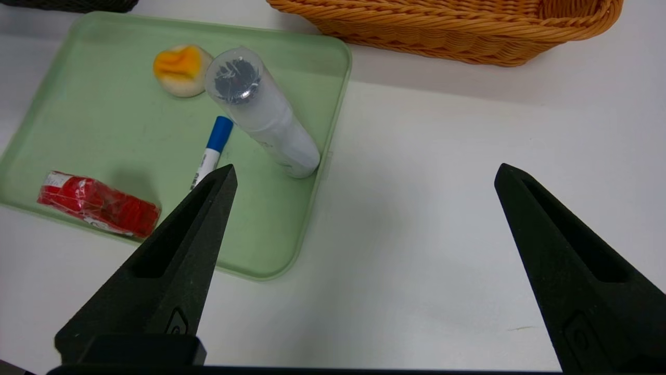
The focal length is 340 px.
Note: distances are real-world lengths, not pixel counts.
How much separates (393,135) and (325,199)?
3.70 inches

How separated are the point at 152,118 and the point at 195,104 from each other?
0.055 meters

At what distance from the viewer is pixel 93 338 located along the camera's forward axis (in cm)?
6.0

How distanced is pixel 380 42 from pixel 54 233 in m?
0.410

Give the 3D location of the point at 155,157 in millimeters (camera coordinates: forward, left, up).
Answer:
(375, 201, 36)

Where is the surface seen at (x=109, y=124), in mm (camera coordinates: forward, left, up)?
(398, 270, 77)

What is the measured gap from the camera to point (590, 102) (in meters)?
0.321

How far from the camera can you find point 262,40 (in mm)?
399

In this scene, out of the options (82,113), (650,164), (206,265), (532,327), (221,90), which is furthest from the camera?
(82,113)

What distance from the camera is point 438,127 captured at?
1.104ft

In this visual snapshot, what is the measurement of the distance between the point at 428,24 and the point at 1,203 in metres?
0.495

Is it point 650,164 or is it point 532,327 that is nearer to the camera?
point 532,327

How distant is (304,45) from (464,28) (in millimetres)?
186

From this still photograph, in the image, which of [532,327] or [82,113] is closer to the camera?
[532,327]

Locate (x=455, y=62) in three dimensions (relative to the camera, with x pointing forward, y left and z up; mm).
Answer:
(355, -126, 134)

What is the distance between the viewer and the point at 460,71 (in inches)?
13.83

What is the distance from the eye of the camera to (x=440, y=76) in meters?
0.353

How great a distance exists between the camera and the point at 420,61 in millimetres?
361

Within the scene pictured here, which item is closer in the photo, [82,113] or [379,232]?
[379,232]

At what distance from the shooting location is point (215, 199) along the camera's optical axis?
102mm

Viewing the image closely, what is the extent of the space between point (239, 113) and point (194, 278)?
0.470 ft

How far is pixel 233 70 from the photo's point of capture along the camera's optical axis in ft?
0.666

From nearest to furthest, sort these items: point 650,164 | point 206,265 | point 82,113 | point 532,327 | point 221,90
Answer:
point 206,265 → point 221,90 → point 532,327 → point 650,164 → point 82,113
